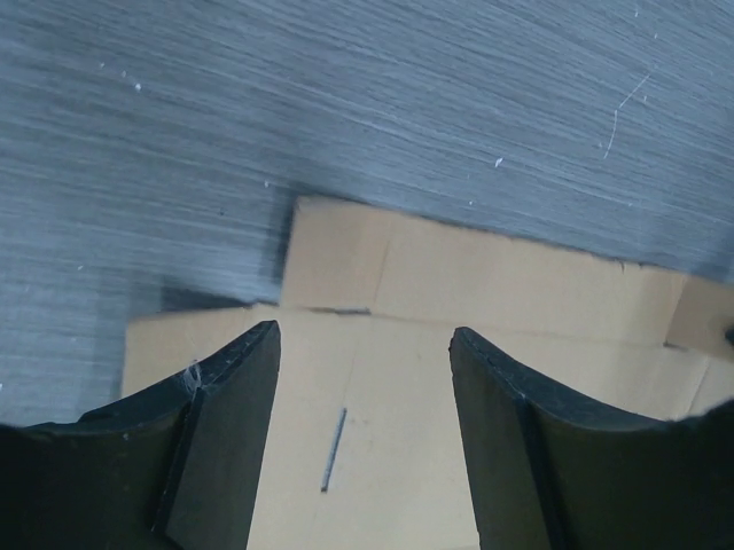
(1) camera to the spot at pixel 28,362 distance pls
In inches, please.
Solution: 7.9 in
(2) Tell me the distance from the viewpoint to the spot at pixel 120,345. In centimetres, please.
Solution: 21.3 cm
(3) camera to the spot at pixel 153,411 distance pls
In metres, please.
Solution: 0.076 m
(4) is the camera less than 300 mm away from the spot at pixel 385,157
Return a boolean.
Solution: True
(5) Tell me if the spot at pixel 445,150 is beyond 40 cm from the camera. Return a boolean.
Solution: False
